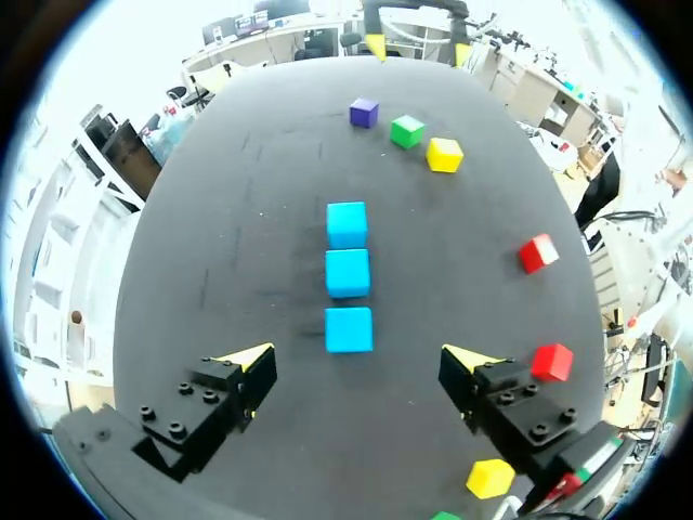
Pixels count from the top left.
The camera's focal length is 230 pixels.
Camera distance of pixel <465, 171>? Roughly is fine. About 25 centimetres.
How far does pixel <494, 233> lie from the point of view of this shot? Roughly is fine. That's 22 centimetres.
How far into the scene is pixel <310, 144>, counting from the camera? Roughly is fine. Depth: 26 centimetres.
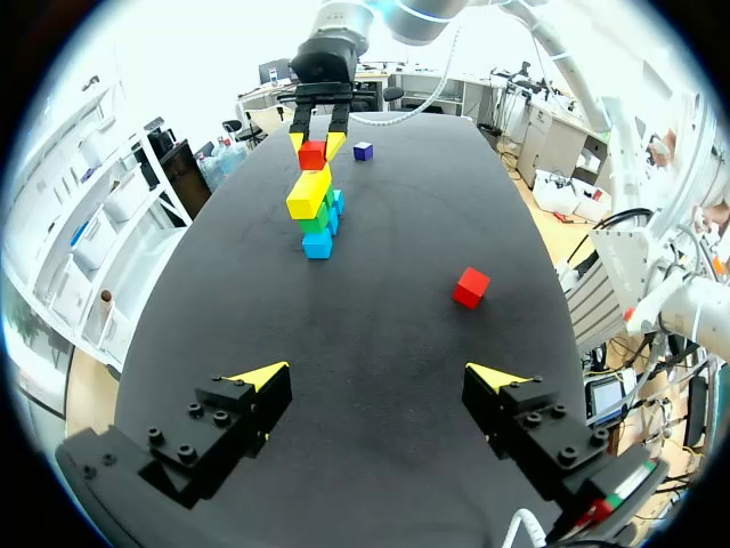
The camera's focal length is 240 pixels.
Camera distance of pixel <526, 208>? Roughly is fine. About 38 centimetres.
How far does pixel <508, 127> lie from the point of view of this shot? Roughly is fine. That's 193 centimetres.
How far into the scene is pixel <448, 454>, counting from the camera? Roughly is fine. Depth: 17 centimetres.
